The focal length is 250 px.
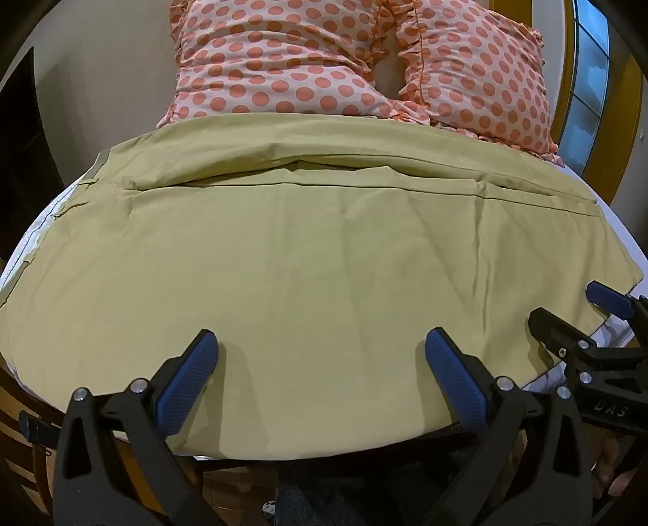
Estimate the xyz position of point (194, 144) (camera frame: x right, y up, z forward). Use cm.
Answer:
(-18.1, 16.8, 28.3)

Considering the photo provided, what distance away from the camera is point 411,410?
8.7 cm

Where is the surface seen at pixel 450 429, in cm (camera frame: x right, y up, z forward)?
(5.4, -7.1, 7.8)

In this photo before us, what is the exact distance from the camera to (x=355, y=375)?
0.099 meters

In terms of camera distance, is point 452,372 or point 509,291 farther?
point 509,291

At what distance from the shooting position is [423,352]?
10.5cm

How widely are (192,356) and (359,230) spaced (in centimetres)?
12.4

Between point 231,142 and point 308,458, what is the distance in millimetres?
324

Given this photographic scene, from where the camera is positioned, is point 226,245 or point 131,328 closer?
point 131,328

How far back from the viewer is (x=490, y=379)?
0.214ft

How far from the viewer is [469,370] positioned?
72 millimetres

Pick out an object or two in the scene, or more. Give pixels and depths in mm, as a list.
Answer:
- tan pants (316, 259): 145 mm

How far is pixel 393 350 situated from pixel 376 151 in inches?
7.50

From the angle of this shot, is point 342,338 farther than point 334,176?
No

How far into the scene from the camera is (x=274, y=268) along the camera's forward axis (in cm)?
14.0

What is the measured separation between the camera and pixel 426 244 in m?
0.154

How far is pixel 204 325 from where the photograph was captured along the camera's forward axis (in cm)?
11.4

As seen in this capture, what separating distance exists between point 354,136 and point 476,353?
10.25 inches
